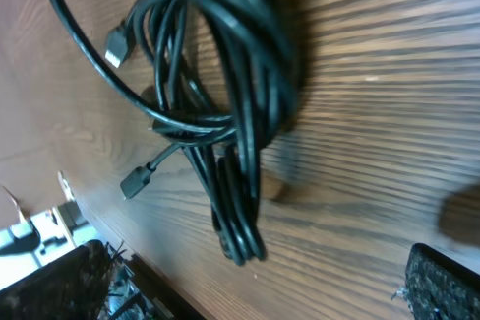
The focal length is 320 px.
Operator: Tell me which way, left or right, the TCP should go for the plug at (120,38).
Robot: Left.
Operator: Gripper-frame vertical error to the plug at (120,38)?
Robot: Up 4.6 centimetres.
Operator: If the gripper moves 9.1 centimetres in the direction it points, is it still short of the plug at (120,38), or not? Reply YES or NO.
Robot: YES.
